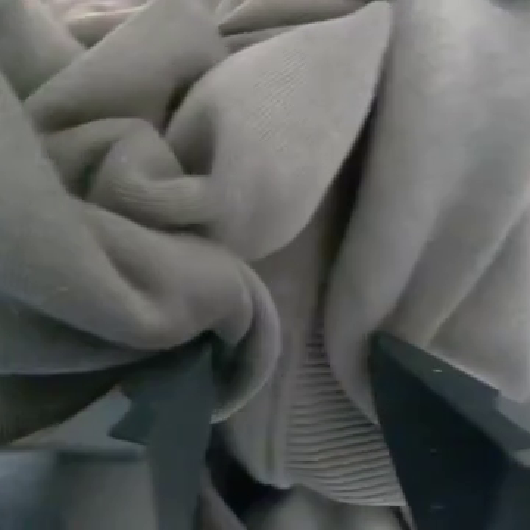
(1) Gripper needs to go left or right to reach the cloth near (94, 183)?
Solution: Left.
